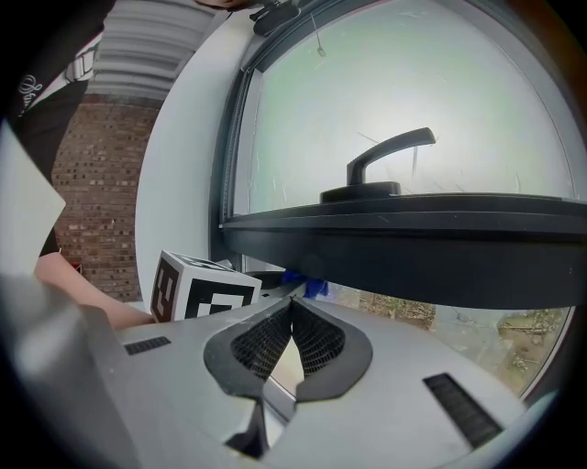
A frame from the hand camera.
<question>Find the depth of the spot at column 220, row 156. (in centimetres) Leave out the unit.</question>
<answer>42.3</answer>
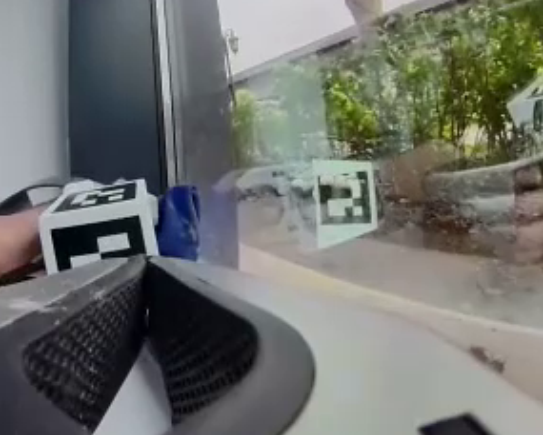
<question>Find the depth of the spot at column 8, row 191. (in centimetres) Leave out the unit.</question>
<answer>24.5</answer>
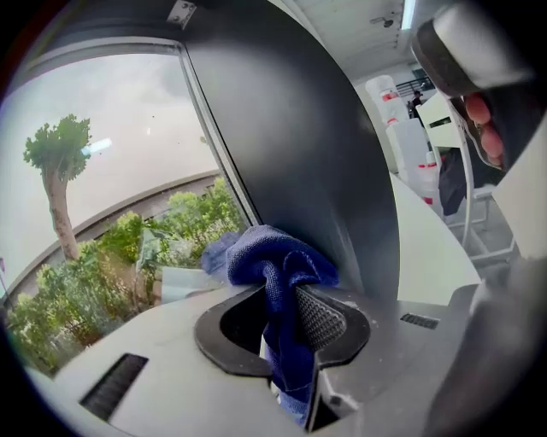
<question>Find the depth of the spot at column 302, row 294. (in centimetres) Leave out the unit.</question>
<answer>8.2</answer>
